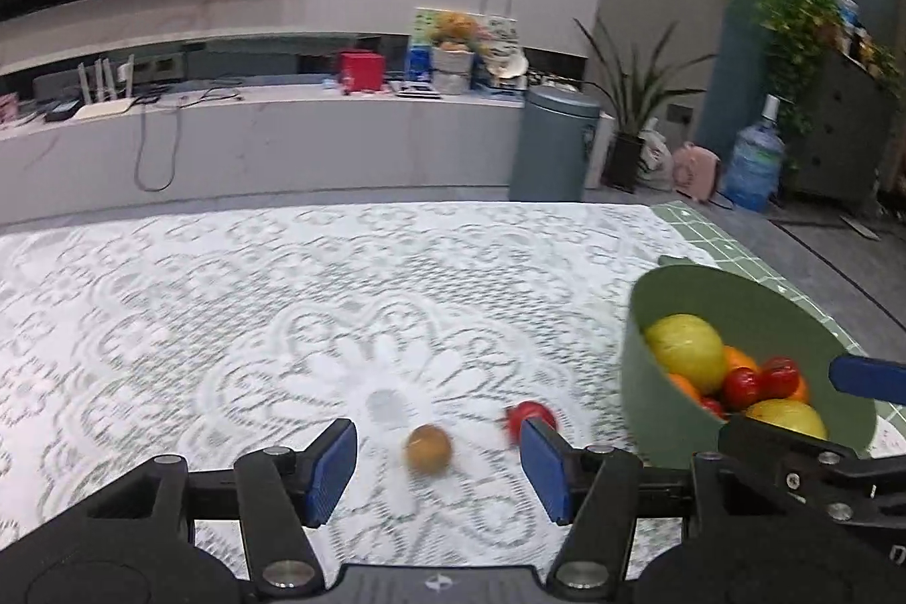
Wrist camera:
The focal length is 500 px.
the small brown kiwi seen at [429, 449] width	2.7 cm
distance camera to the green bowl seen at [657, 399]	24.9 cm
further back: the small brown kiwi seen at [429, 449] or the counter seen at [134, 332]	The counter
